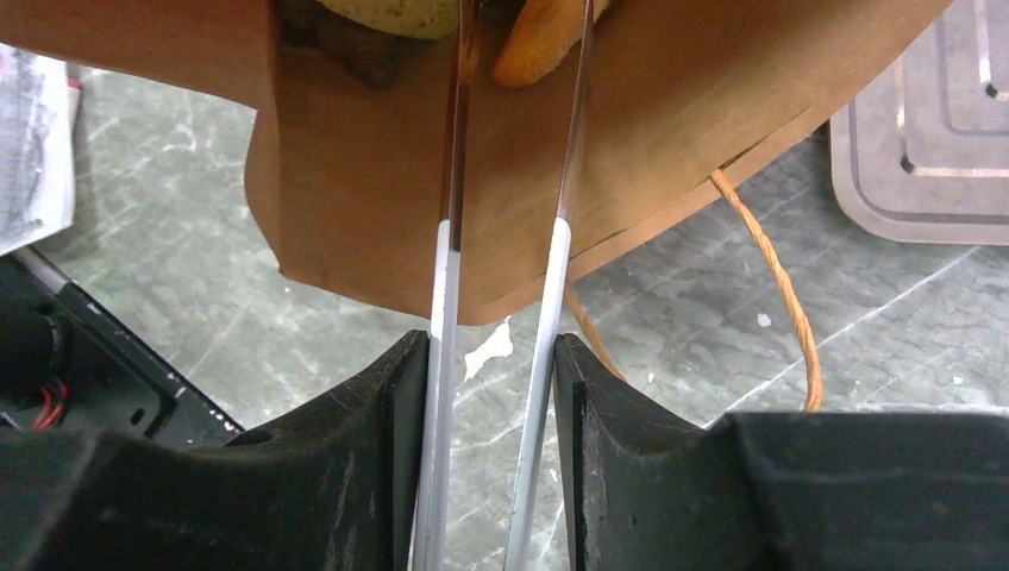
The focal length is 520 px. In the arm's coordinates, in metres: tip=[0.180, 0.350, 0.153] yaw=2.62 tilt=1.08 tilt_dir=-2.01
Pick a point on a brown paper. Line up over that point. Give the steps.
Brown paper: pixel (726, 74)
Spot straight below the gripper: (541, 367)
Offset right in the picture: about 0.081 m
Offset up in the picture: about 0.104 m
Picture right, in the arm's axes = (cos(yaw), sin(yaw)) = (cos(2.62), sin(2.62)) = (-0.867, 0.498)
Picture up, in the arm's axes = (-sin(yaw), cos(yaw)) = (-0.498, -0.867)
Move = offset right * picture right + offset up * picture up = 0.081 * (-0.867, 0.498) + 0.104 * (-0.498, -0.867) = (-0.122, -0.050) m
Target = tip + move = (0.180, 0.350) + (-0.122, -0.050) = (0.058, 0.300) m
Distance to move = sqrt((-0.122)^2 + (-0.050)^2) = 0.132 m
Lined up already (within 0.02 m)? 0.132 >= 0.02, so no
